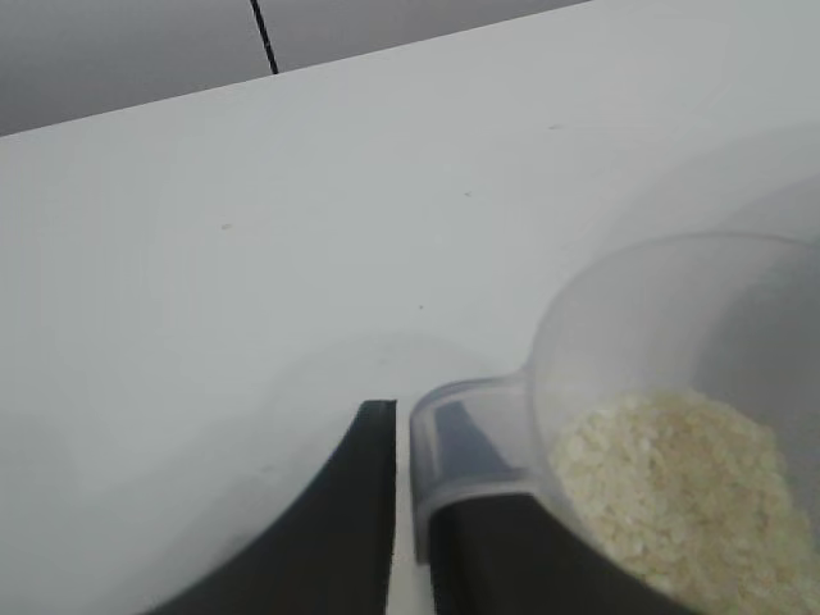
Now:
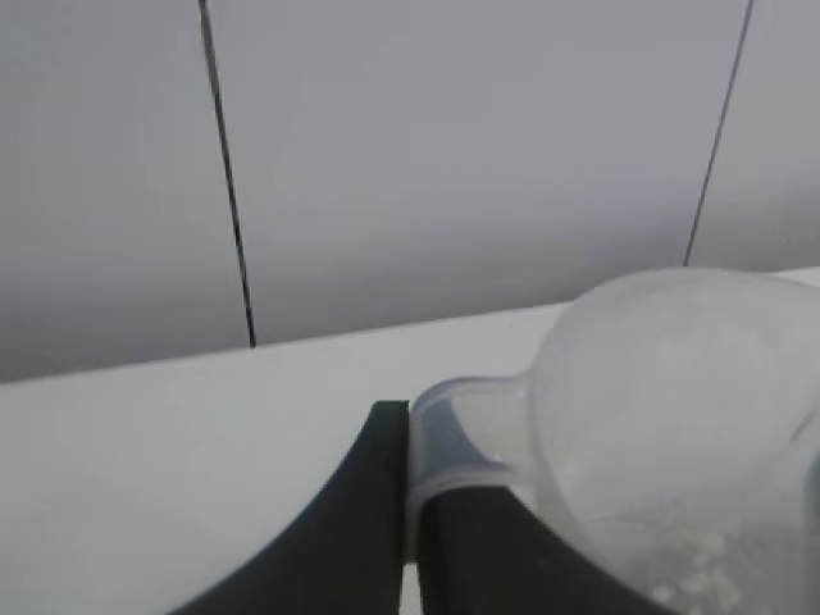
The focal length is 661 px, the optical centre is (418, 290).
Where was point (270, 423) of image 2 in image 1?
[283, 169]
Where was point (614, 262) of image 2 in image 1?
out of view
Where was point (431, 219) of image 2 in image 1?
out of view
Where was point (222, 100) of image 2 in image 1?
out of view
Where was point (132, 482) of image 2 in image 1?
[124, 239]
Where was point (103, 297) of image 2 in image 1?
[103, 71]
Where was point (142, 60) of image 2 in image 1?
out of view
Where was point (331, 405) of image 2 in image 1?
[355, 144]
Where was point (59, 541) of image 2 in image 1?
[42, 302]
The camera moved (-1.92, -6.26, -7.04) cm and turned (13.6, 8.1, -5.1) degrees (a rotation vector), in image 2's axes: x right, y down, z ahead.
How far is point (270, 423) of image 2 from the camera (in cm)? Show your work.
Match in image 1: (283, 169)
Lens distortion: small
Corrected for the turn = (283, 169) rotated by (-13.6, -8.1, 5.1) degrees = (190, 310)
Shift in y = 310 - 423 = -113 px
Pixels from centre = 310 - 290 = 20 px
Depth = (focal length * move down - pixels from centre * move ahead) / shift = (661 * (-6.26) - 20 * (-7.04)) / (-113) = (-4137.86 - (-140.8)) / (-113) = -3997.06 / (-113) = 35.4 cm
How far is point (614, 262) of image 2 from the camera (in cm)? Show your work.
Match in image 1: out of view, so can't triangulate
Depth: about 59.9 cm
